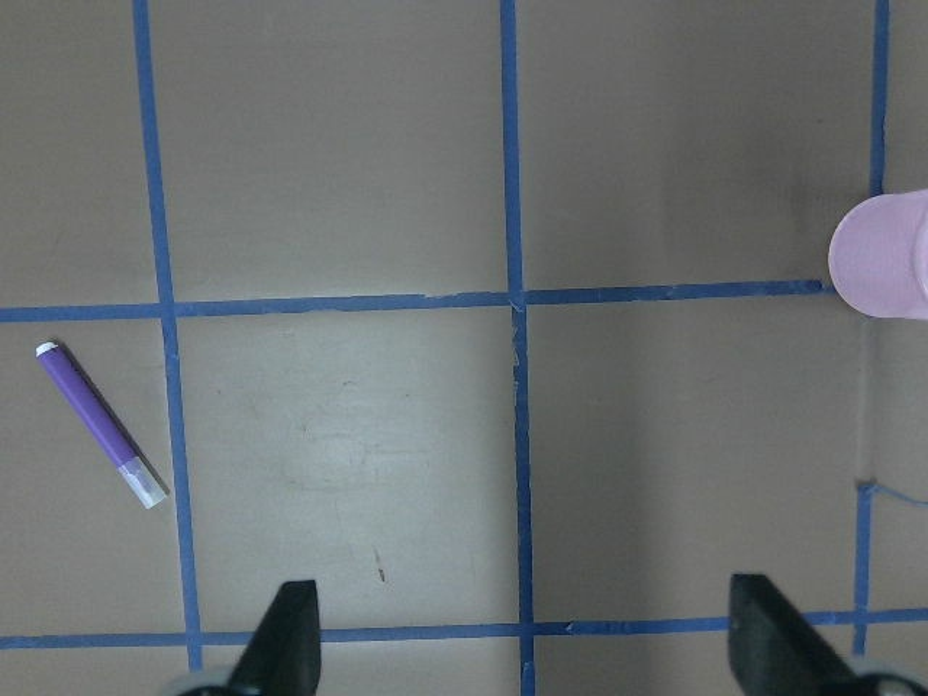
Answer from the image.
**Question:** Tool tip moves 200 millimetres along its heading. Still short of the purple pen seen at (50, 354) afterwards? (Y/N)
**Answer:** Y

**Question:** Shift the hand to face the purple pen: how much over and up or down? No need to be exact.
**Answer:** left by 301 millimetres, up by 21 millimetres

